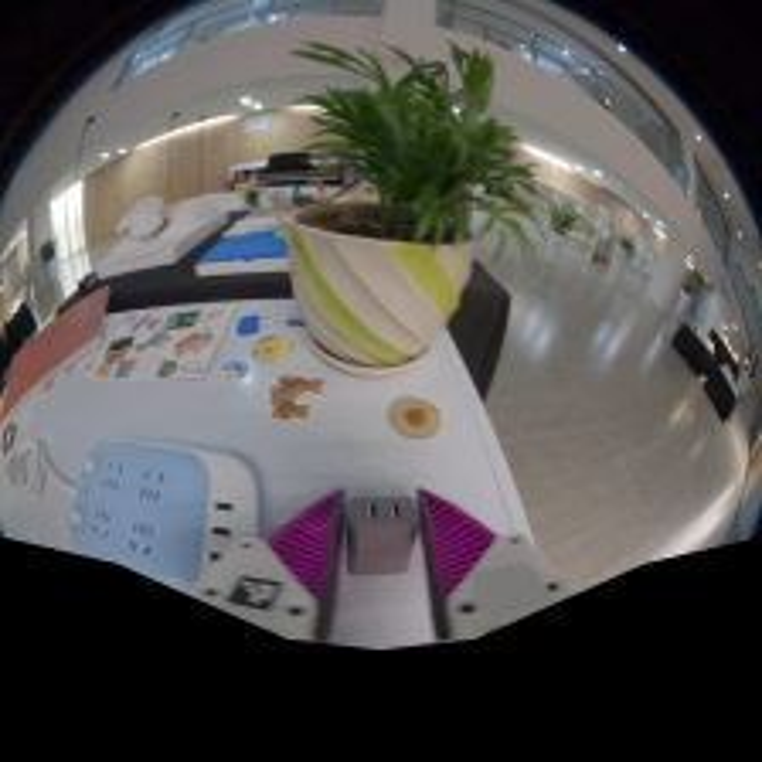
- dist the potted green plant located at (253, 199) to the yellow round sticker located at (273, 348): 901 millimetres
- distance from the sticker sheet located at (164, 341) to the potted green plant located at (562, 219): 5373 millimetres
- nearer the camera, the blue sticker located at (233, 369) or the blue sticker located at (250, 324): the blue sticker located at (233, 369)
